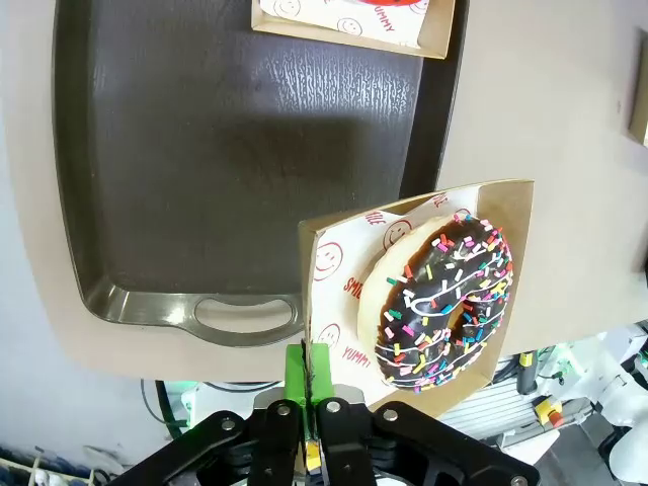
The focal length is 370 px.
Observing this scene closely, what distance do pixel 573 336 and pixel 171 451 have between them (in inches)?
23.67

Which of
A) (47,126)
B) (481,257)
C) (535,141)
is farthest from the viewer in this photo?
(535,141)

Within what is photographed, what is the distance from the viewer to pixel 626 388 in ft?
1.892

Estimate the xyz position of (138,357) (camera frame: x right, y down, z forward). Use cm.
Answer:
(-18.9, 11.2, 33.1)

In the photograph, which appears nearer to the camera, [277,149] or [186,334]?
[277,149]

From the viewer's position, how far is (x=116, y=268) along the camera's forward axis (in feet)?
0.925

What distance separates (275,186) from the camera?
0.903ft

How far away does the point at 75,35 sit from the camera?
0.181 meters

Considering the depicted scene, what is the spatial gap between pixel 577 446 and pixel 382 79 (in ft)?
13.936

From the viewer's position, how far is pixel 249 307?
321 mm

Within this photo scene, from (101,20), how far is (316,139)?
186 mm

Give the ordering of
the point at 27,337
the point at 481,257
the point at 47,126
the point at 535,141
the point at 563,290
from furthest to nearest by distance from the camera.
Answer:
the point at 27,337
the point at 563,290
the point at 535,141
the point at 47,126
the point at 481,257

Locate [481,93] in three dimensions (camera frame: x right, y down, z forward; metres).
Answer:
(0.133, -0.130, 0.272)

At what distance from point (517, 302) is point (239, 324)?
324 millimetres

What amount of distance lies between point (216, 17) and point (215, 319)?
0.245 meters

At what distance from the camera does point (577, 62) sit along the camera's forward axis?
0.878 ft

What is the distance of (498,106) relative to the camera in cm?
27.9

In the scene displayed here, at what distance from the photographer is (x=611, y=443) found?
1983mm

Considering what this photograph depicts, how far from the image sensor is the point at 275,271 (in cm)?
31.1

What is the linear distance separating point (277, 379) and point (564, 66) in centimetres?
43.8

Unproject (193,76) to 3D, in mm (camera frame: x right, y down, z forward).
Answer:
(-90, -119, 225)

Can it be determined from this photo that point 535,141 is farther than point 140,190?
Yes

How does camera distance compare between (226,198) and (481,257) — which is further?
(226,198)
